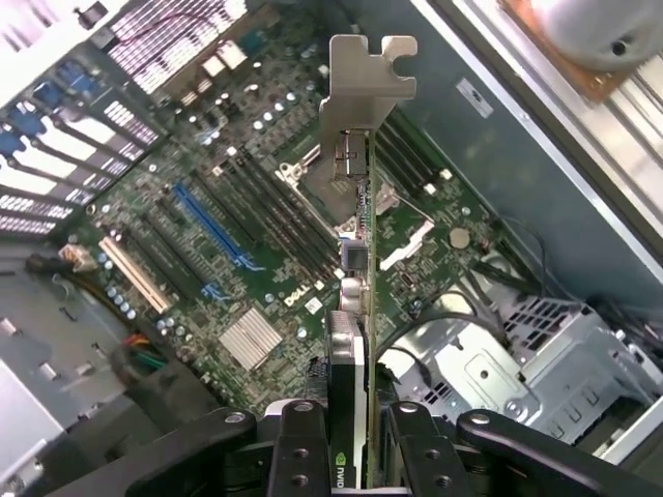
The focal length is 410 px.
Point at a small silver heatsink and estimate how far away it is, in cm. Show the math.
Position in the image: (251, 335)
Edges: (233, 355), (269, 324)
Apparent span = √((269 − 233)² + (355 − 324)²) = 48 px
True span ≈ 4.4 cm
Depth = focal length × true span ÷ apparent span = 410 × 4.4 ÷ 48 = 37.6 cm
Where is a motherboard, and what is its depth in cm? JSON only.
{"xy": [239, 239], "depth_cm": 38.3}
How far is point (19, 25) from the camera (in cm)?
39.7
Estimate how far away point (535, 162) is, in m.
0.265
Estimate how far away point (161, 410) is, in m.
0.280
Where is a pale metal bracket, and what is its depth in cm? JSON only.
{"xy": [368, 77], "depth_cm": 11.9}
